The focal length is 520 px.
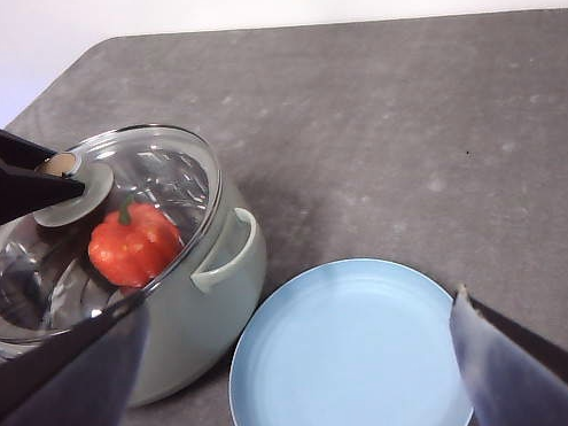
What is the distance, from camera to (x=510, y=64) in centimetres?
62.2

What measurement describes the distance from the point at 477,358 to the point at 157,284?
294 mm

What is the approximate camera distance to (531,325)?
406 millimetres

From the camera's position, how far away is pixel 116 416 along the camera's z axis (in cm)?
11.4

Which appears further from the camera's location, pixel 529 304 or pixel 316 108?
pixel 316 108

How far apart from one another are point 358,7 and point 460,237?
0.460m

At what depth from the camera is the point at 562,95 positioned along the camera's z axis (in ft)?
1.838

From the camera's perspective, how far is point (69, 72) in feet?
3.291

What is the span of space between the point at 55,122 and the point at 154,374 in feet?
2.014

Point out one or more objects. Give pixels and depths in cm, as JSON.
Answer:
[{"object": "plate", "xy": [355, 368], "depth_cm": 42.7}, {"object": "orange-red pumpkin", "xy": [133, 244], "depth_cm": 46.8}]

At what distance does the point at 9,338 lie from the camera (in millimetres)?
392

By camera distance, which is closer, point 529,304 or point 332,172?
point 529,304

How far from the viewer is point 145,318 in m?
0.130

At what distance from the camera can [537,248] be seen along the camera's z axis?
1.469ft

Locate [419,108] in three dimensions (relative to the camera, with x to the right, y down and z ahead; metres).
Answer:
(0.164, -0.127, 0.622)

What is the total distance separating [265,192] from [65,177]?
0.251m

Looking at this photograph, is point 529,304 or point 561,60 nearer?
point 529,304

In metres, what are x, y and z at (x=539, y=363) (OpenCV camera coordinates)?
(0.046, 0.027, 0.092)
